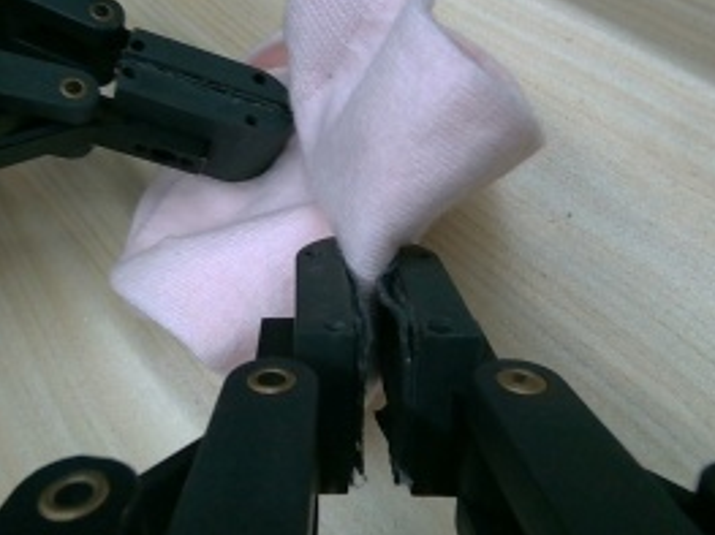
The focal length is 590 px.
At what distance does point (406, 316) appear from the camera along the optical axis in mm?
82

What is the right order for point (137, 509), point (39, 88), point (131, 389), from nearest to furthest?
1. point (137, 509)
2. point (39, 88)
3. point (131, 389)

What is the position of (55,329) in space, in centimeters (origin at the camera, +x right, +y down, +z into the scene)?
(-8.5, 1.8, 16.0)

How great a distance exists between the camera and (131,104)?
11.9 centimetres

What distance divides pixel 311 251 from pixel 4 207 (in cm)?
13.1

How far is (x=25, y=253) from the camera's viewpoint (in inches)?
6.68

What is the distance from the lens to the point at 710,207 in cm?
13.5

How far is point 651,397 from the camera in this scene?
4.98 inches

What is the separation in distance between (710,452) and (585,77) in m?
0.090

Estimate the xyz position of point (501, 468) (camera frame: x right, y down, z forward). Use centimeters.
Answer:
(1.5, 2.1, 6.2)

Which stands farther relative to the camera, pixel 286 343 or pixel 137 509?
pixel 286 343

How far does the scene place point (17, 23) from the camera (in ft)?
0.386

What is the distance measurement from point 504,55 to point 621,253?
6.1 centimetres

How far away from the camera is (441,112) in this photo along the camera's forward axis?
0.272 feet

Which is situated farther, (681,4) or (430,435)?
(681,4)

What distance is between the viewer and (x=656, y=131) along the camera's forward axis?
0.468 feet

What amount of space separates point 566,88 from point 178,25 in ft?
0.402

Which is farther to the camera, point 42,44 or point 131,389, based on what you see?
point 131,389

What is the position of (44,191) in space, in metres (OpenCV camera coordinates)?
(-0.097, -0.024, 0.176)

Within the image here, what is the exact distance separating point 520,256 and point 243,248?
0.069 meters

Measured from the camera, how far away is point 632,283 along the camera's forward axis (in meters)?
0.134

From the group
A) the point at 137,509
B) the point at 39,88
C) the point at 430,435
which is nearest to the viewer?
the point at 137,509

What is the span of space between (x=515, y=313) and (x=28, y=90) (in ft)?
0.366
